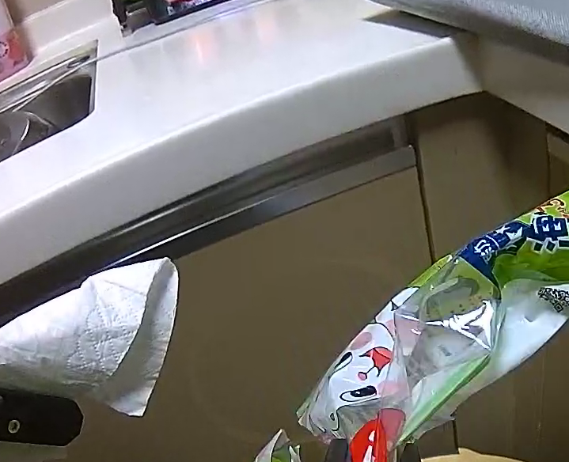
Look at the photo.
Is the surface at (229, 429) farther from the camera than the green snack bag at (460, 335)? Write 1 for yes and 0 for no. 1
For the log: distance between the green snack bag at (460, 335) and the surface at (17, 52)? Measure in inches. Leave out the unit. 30.5
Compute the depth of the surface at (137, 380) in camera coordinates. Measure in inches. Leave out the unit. 8.3
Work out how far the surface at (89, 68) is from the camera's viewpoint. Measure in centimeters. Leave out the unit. 59.0
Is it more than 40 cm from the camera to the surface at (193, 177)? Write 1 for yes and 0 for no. 0
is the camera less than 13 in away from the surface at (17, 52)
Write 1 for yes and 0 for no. 0
